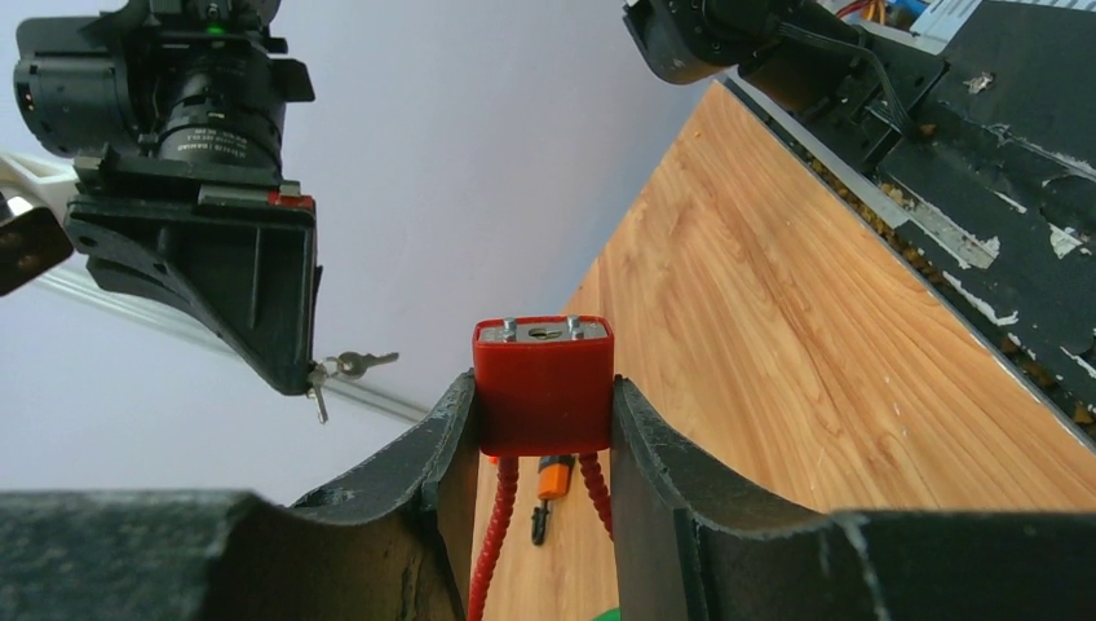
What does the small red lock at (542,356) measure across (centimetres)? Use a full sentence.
For the small red lock at (542,356), the width is 3.2 centimetres.

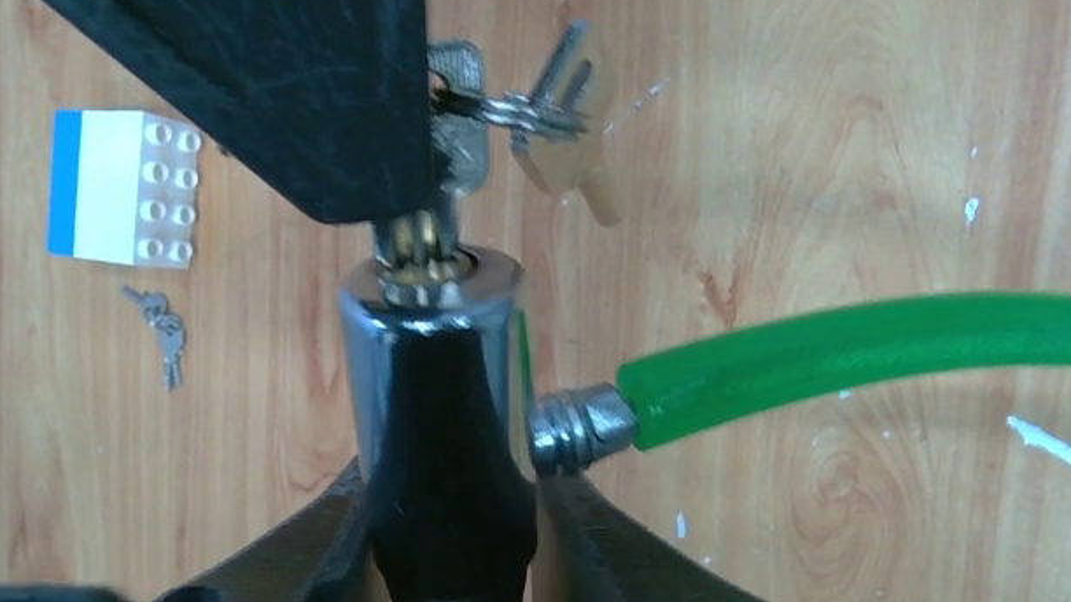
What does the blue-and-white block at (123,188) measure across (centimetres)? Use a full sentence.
For the blue-and-white block at (123,188), the width is 6.5 centimetres.

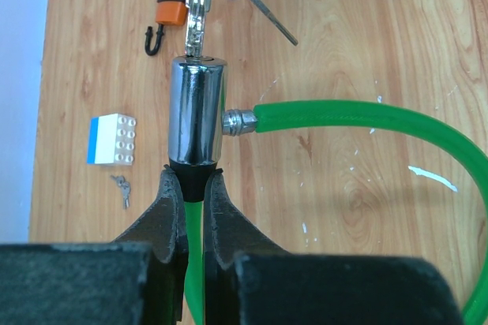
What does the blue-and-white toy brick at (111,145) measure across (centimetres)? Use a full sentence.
For the blue-and-white toy brick at (111,145), the width is 6.3 centimetres.

